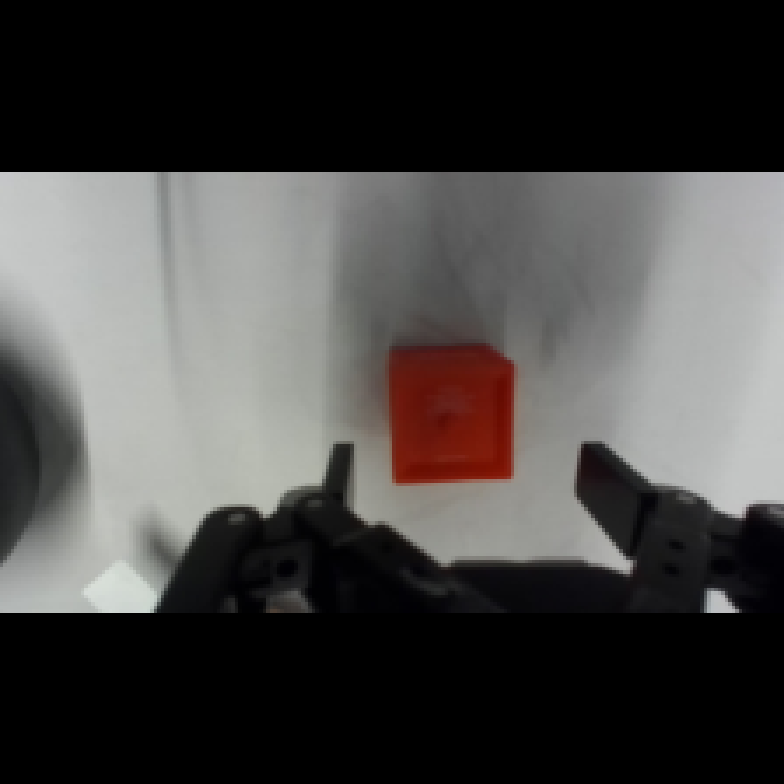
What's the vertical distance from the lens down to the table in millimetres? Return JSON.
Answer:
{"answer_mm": 228}
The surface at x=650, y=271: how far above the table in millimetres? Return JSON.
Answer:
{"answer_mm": 0}
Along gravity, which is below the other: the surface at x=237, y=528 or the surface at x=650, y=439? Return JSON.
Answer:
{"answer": "surface at x=650, y=439"}
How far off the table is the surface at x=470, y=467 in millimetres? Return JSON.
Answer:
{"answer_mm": 49}
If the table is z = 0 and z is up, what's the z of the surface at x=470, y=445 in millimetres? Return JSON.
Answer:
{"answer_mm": 49}
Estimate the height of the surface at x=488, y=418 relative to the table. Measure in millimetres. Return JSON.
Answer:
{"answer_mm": 50}
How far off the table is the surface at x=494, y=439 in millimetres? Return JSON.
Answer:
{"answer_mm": 50}
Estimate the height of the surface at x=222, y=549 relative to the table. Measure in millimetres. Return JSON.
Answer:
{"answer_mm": 149}
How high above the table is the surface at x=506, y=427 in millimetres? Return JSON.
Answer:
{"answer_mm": 52}
